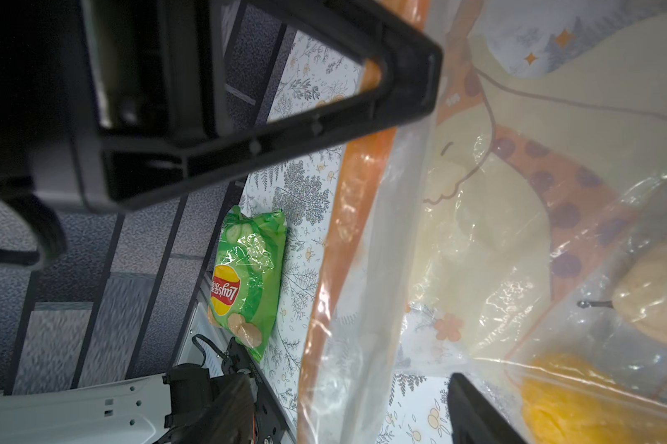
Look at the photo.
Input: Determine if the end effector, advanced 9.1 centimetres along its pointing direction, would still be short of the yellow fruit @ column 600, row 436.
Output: no
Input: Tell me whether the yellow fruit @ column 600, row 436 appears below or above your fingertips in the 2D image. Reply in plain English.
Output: In the 2D image, the yellow fruit @ column 600, row 436 is below the fingertips.
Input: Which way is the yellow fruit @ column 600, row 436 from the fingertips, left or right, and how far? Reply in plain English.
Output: Roughly 16.0 centimetres to the right for the yellow fruit @ column 600, row 436.
